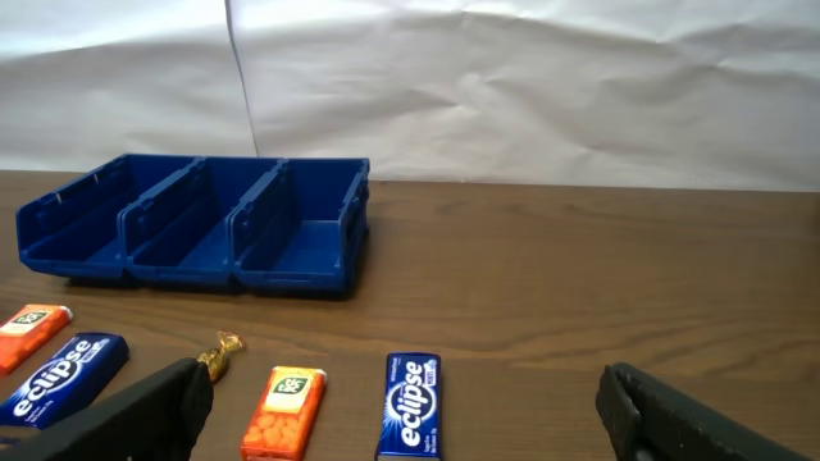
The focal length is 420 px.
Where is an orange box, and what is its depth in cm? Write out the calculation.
Position in the image: (285, 412)
Opposite edges: (257, 407), (312, 424)
Apparent size = √((312 − 257)² + (424 − 407)²) = 58 px
Physical size ≈ 3.8 cm
Distance = focal length × physical size ÷ apparent size = 420 × 3.8 ÷ 58 = 27.5 cm
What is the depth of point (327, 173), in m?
0.48
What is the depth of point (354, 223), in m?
0.41
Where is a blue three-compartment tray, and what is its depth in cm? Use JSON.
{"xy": [192, 224], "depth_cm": 46.2}
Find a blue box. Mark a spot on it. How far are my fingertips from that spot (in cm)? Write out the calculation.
Where the fingertips would meet: pixel (408, 363), depth ≈ 9.9 cm
Blue box: pixel (410, 404), depth ≈ 26.3 cm
Forward = object depth − fingertip depth = 26.3 − 9.9 = 16.4 cm
Right of the fingertips ≈ 0.2 cm
Down from the fingertips ≈ 7.6 cm
Straight-line distance = √(forward² + right² + down²) = √(16.4² + 0.2² + 7.6²) = 18.1 cm
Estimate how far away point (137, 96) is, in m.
0.59
